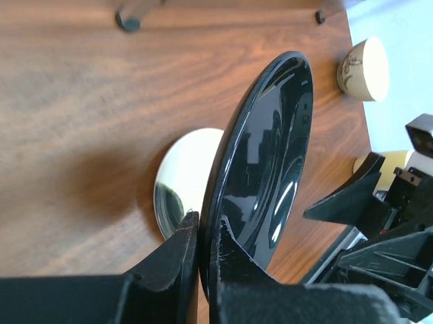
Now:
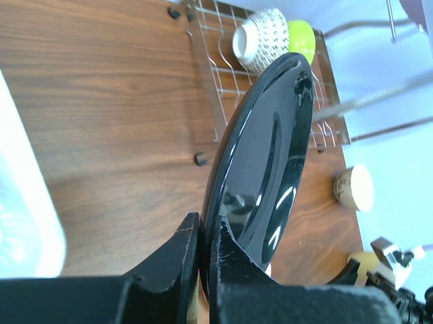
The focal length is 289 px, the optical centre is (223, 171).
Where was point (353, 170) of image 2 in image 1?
[366, 44]
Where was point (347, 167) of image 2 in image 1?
[354, 44]
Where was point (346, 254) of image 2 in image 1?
[351, 159]
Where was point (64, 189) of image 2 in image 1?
out of view
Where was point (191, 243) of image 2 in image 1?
on the gripper
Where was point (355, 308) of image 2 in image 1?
on the gripper
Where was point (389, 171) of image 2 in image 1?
[411, 45]
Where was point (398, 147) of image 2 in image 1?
[428, 7]
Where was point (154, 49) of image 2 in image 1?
out of view
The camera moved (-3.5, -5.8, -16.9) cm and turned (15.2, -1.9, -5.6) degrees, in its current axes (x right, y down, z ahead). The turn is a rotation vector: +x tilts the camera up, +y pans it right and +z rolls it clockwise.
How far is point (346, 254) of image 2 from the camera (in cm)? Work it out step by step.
Same point in image 1: (351, 159)
Lens distortion: small
Corrected for the turn = (351, 159) rotated by (-15.2, 1.9, 5.6) degrees = (364, 251)
Parallax in x = 364 - 346 = 18 px
Pixels from centre = 364 - 223 = 141 px
Depth = (focal length · move right - pixels from centre · move ahead) / parallax = (289 · (-3.5) - 141 · (-16.9)) / 18 = (-1011.5 - (-2382.9)) / 18 = 1371.4 / 18 = 76.2 cm
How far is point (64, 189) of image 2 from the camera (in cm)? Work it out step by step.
Same point in image 1: out of view, so can't triangulate
Estimated depth ≈ 34.9 cm
